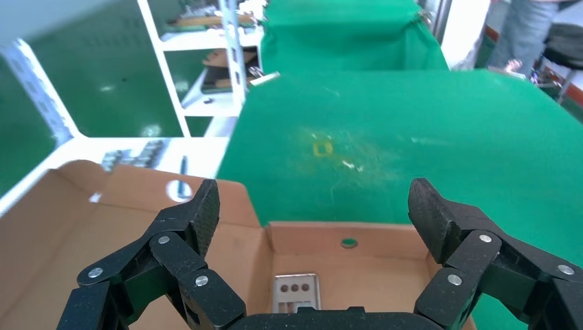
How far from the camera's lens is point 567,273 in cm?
8.9

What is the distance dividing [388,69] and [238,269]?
1.092m

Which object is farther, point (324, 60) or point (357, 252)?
point (324, 60)

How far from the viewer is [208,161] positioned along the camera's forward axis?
2.232 feet

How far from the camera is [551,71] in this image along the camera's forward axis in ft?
6.091

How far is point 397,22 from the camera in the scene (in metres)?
1.048

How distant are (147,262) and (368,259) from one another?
0.881ft

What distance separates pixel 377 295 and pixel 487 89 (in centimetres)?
51.3

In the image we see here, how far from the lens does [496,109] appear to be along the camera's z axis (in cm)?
53.9

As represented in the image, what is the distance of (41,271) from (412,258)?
349 mm

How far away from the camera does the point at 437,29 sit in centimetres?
157.1

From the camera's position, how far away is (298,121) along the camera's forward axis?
1.767 feet

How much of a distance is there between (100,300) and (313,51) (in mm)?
1154

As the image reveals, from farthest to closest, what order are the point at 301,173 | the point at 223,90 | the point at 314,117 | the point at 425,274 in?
the point at 223,90 → the point at 314,117 → the point at 301,173 → the point at 425,274

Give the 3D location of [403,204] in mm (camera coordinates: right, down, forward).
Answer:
(144, 46, 387)

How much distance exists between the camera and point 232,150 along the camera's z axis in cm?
48.5

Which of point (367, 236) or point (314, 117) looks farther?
point (314, 117)

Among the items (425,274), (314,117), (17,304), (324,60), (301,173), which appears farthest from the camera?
(324,60)

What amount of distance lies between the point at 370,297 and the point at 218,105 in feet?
4.377

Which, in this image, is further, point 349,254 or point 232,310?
point 349,254

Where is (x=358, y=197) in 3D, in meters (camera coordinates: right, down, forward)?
(0.088, 0.039, 0.399)

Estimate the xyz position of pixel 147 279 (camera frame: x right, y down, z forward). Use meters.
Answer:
(-0.048, 0.037, 0.098)

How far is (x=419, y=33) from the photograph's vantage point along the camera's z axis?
105.0 cm
